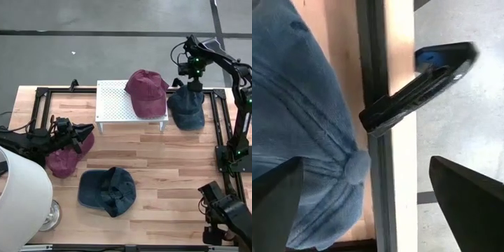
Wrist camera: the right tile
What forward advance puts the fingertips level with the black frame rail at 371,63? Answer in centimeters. Something like 8.1 centimeters.
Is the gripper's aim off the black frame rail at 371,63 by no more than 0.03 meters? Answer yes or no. no
